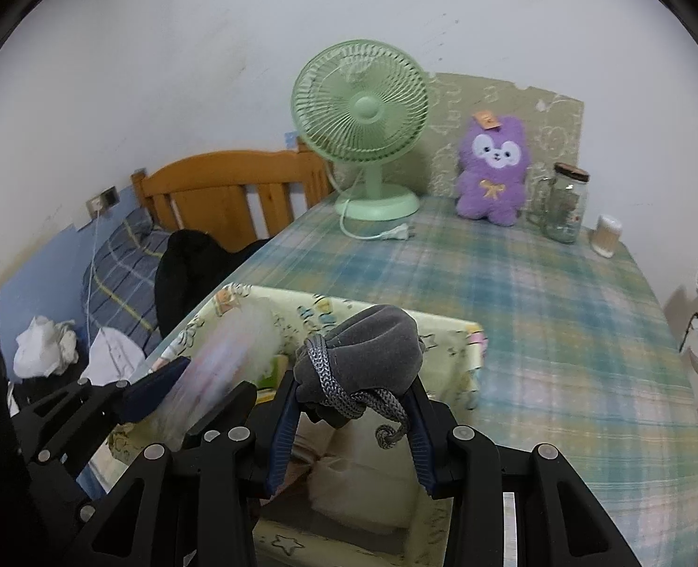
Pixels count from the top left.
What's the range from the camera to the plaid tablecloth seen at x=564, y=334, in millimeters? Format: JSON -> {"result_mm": 266}
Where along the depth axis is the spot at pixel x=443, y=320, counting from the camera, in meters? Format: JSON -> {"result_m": 0.172}
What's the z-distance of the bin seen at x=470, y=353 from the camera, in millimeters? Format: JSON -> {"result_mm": 153}
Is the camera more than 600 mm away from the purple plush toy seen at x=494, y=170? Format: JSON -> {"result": false}
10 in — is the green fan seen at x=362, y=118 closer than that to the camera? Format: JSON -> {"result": false}
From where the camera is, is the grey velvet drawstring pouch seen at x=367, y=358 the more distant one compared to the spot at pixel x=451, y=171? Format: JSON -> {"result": false}
